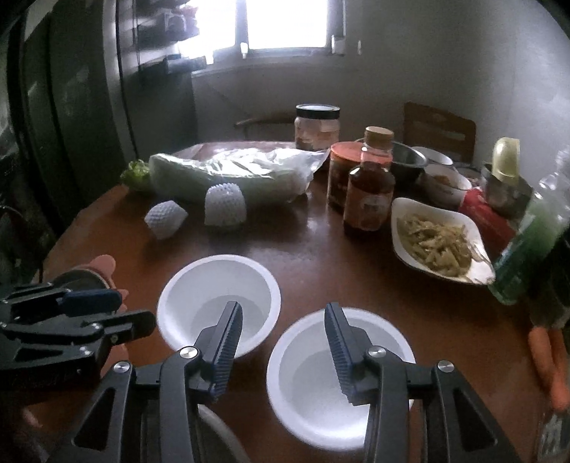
Query: Depth of the surface at (462, 140) from the viewer?
Result: approx. 0.877 metres
Query: Roughly how far is the surface at (415, 210) from the surface at (310, 396) in the actual scene?
Result: approx. 0.312 metres
Query: Say how far the surface at (166, 308) is from the surface at (252, 91).
Result: approx. 1.291 metres
Query: How far into the scene is the surface at (415, 210), counting from the camera?
Result: approx. 0.337 metres
Query: i need the depth for the surface at (166, 308)
Result: approx. 0.179 metres
Query: Checking: how far is the surface at (462, 140) from the surface at (141, 402)?
Result: approx. 1.369 metres
